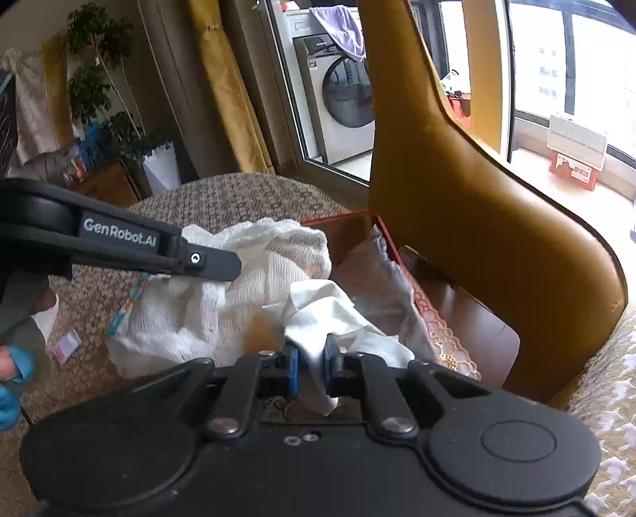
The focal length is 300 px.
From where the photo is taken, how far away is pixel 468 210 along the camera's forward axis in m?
0.449

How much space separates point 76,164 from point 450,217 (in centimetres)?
195.5

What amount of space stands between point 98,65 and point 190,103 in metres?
0.674

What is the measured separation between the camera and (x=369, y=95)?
5.232 ft

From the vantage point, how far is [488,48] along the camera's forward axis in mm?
434

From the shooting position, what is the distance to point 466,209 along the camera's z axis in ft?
1.490

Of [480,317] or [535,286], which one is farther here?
[480,317]

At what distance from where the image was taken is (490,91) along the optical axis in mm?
506

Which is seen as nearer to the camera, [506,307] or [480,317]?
[506,307]

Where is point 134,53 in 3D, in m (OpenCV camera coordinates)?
(-1.046, -1.277, 1.130)

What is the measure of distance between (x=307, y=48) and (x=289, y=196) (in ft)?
4.409

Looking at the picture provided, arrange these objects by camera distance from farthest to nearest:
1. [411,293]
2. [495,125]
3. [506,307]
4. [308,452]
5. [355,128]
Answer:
[355,128], [495,125], [506,307], [411,293], [308,452]

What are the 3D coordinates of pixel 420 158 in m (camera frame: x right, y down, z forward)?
(0.207, -0.218, 0.515)

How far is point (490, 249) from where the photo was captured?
433 millimetres

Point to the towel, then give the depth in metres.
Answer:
(223, 310), 0.153 metres

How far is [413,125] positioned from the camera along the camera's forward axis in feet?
1.655

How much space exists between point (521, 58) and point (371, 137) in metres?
1.331

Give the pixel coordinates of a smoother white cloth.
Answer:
[318,310]

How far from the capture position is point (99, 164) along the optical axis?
1408 mm
